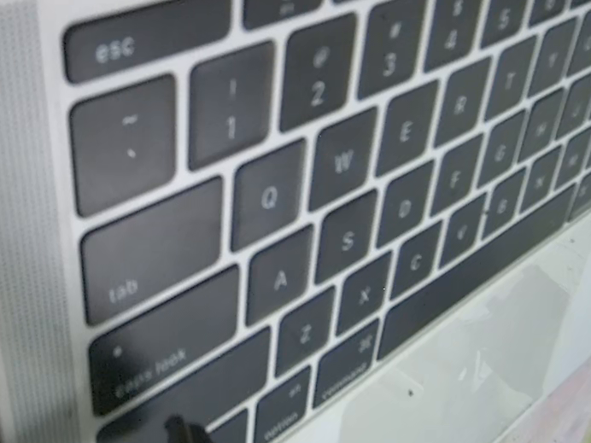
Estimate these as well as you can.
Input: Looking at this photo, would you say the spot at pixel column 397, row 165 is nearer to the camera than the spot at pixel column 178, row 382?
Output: No
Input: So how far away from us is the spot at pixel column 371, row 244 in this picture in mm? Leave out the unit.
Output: 135
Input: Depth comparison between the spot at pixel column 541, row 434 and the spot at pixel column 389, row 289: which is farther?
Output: spot at pixel column 541, row 434
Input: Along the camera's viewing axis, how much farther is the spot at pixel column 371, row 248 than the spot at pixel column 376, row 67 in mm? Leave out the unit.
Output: 27
